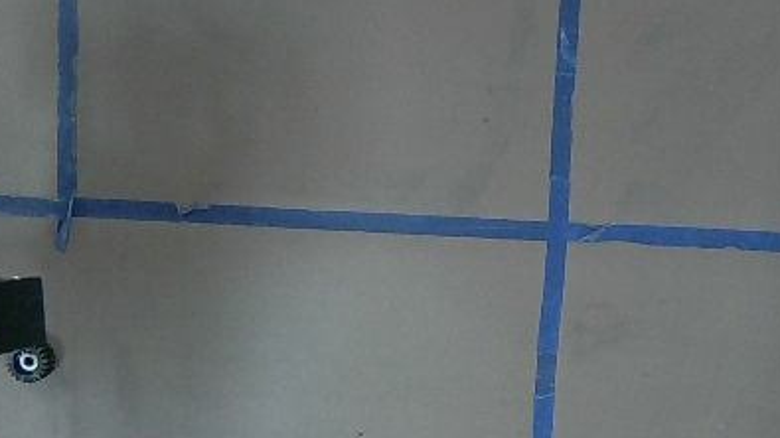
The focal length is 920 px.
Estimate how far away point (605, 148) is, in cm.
45.4
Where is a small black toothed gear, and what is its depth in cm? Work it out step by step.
Position in the image: (30, 373)
Opposite edges: (9, 370), (56, 358)
Size in the image = sqrt((56 - 9)**2 + (370 - 358)**2) = 49 px
Real size ~ 2.4 cm
Distance = focal length * real size / size in the image = 920 * 2.4 / 49 = 45.1 cm
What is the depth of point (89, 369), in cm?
47.1
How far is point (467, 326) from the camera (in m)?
0.466
